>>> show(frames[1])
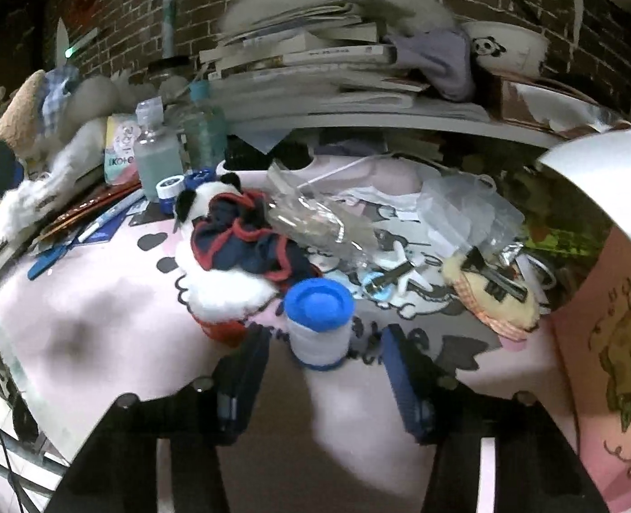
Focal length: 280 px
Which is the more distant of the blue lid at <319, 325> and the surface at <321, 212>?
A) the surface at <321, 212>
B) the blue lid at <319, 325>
A

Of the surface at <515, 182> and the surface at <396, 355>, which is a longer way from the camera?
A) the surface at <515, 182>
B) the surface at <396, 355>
A

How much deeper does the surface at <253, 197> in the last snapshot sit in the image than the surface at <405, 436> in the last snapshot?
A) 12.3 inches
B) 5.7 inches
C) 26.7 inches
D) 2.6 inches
D

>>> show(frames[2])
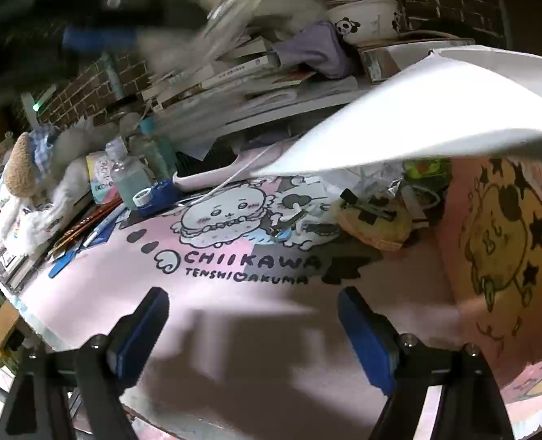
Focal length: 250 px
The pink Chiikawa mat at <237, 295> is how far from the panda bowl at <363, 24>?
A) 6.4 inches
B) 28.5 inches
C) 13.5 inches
C

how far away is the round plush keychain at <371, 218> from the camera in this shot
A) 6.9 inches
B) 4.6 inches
A

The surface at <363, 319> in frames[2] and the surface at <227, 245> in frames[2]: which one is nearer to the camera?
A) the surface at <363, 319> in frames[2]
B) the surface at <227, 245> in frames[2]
A

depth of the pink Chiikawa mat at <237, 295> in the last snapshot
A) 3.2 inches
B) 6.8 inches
B

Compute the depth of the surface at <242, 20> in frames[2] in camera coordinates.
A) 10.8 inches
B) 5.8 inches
A

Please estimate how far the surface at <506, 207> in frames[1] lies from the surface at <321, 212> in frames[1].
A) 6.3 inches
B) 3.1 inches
A

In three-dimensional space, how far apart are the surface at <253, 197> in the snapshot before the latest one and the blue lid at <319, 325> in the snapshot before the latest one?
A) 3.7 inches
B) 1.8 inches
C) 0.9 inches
A

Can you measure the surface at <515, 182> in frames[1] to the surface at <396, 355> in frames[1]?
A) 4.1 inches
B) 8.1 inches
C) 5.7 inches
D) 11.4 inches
D

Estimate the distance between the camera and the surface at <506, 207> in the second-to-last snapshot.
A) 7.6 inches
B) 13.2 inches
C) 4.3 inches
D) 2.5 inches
A

